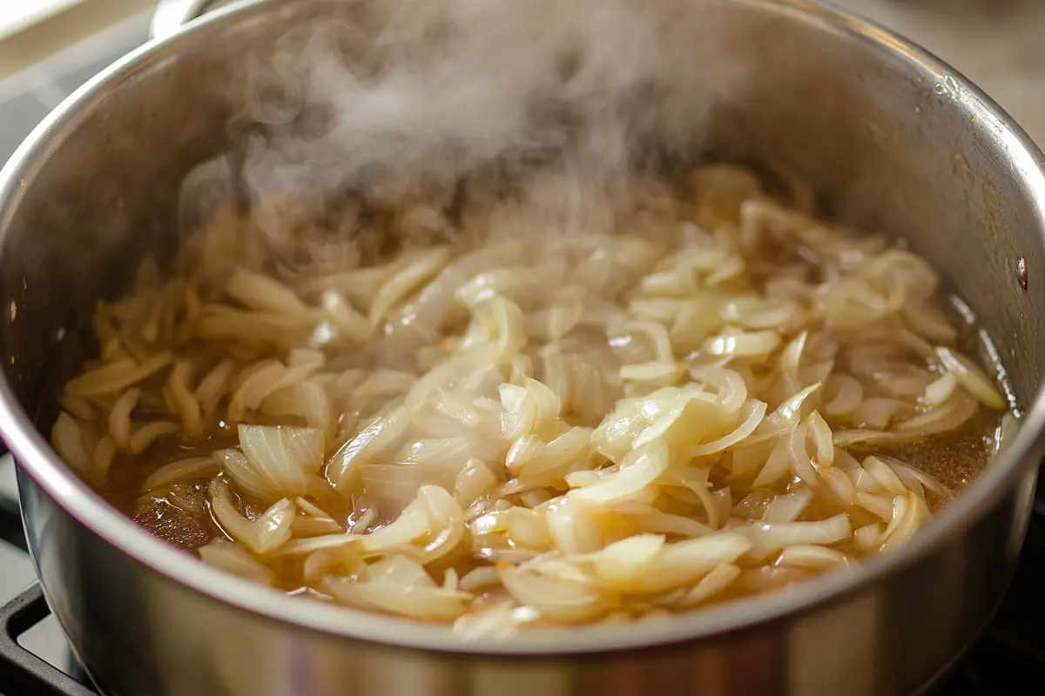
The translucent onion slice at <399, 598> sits 0.462 m from the camera.
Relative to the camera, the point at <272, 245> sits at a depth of 0.656 m.
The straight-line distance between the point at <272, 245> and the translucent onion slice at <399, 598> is 0.236 m.
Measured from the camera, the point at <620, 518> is 0.491 m away.
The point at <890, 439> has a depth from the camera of 0.566 m.
